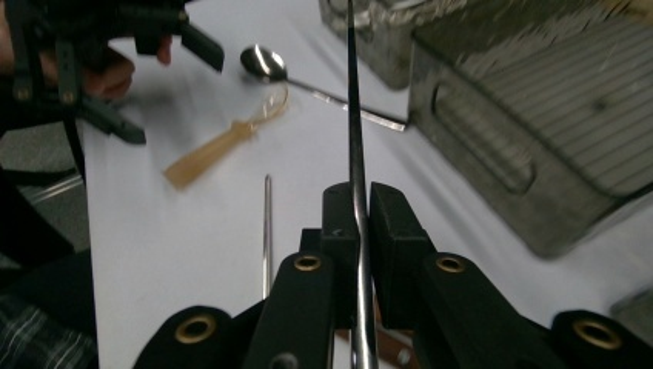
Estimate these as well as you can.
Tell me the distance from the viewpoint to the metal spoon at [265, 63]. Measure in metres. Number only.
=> 0.323
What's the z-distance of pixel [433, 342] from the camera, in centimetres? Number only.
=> 6.4
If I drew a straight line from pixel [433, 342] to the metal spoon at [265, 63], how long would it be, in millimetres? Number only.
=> 308
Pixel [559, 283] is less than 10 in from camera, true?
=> yep
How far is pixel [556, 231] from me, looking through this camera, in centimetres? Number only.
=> 17.6
